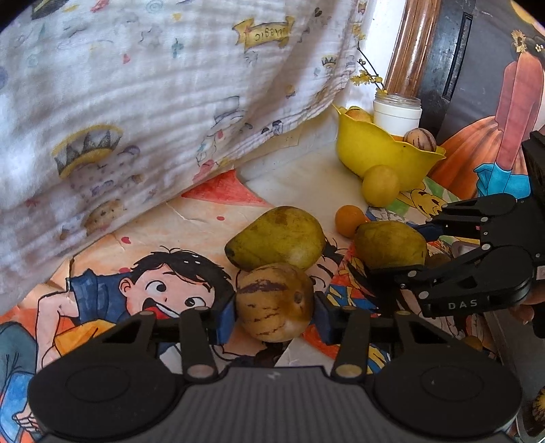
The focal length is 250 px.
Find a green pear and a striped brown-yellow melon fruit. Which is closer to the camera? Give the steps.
Green pear: pixel (277, 236), depth: about 16.8 cm
Striped brown-yellow melon fruit: pixel (274, 301), depth: about 12.5 cm
Comparison: 12.5 < 16.8
Closer to the camera: striped brown-yellow melon fruit
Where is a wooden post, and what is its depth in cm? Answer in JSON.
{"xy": [410, 44], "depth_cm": 35.6}
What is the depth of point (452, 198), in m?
0.455
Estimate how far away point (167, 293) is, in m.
0.160
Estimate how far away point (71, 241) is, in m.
0.102
